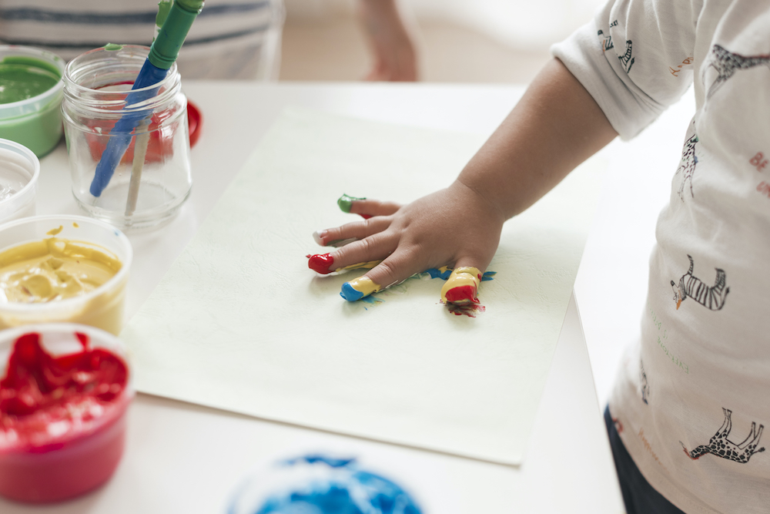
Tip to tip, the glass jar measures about 109 mm.
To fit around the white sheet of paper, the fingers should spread 220 mm.
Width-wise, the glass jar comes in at 72 mm.
